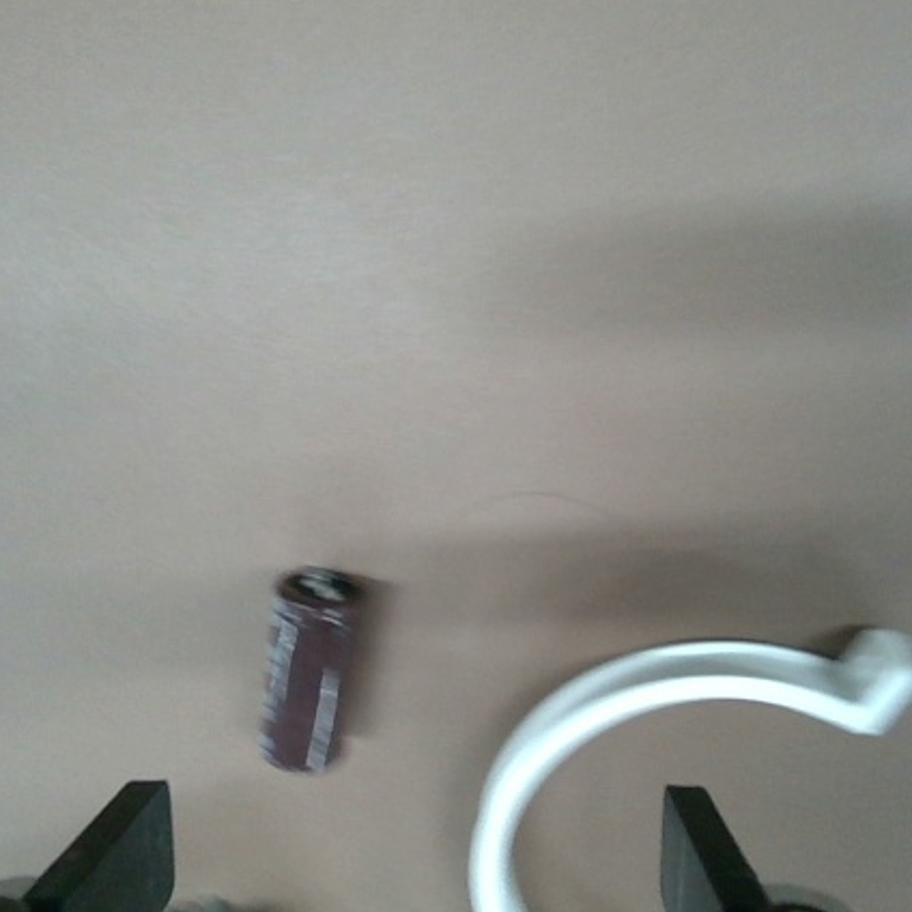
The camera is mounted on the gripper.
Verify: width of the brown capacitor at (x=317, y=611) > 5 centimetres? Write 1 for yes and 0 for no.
0
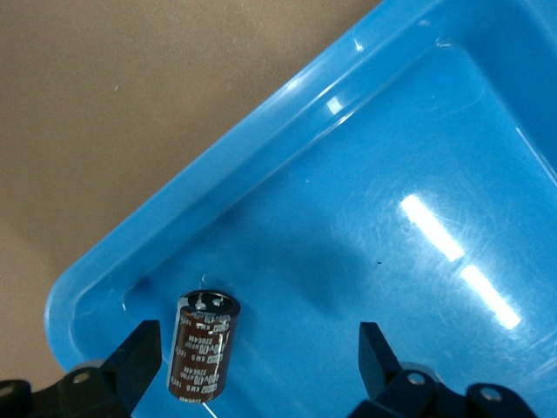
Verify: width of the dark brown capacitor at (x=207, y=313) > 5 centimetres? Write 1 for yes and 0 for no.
0
